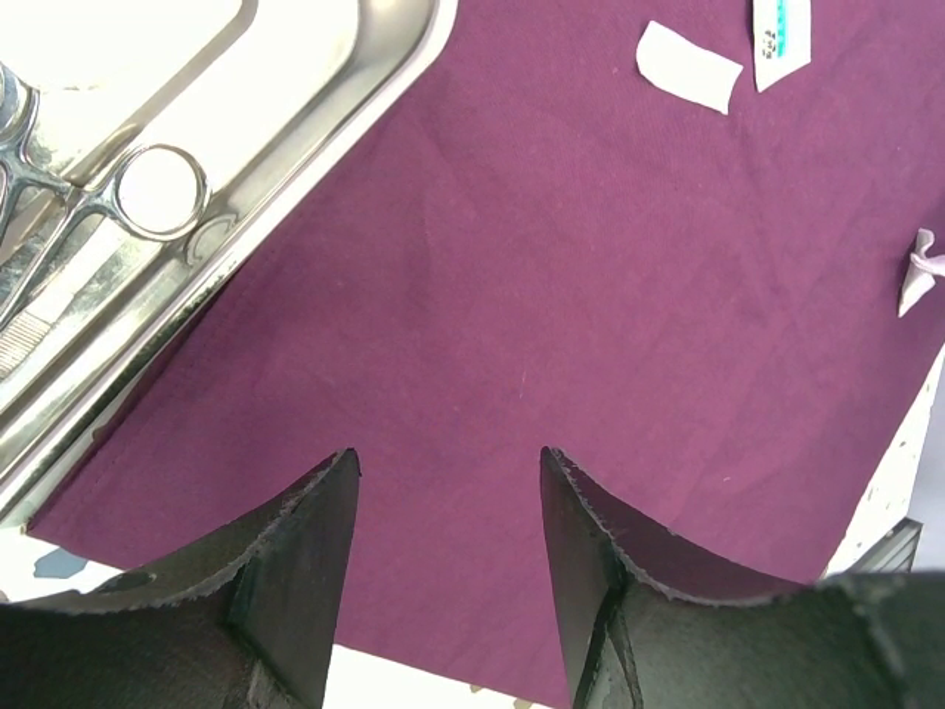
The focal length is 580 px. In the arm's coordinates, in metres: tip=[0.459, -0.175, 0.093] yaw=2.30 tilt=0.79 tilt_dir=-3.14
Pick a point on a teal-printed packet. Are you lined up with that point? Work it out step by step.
Teal-printed packet: at (781, 36)
Where the gripper would land if it went straight down: (339, 378)
Error right in the picture ≈ 0.252 m
Error up in the picture ≈ 0.147 m
Picture right, in the arm's axes = (cos(yaw), sin(yaw)) = (cos(2.30), sin(2.30)) = (-0.666, 0.746)
Picture up, in the arm's axes = (-sin(yaw), cos(yaw)) = (-0.746, -0.666)
Move = error right * picture right + error up * picture up = 0.252 * (-0.666, 0.746) + 0.147 * (-0.746, -0.666) = (-0.277, 0.090) m
Target = tip + move = (0.459, -0.175) + (-0.277, 0.090) = (0.182, -0.085) m
Length of the move = sqrt((-0.277)^2 + 0.090^2) = 0.291 m
Lined up (within 0.02 m)? 0.291 >= 0.02, so no
